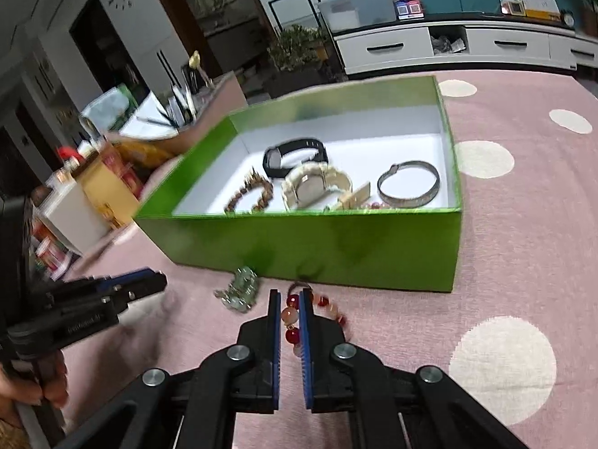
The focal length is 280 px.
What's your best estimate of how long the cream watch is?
Approximately 5.9 cm.
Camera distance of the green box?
Around 29.5 cm.
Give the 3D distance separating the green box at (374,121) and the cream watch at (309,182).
12.4 cm
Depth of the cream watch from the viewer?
Depth: 24.8 cm.
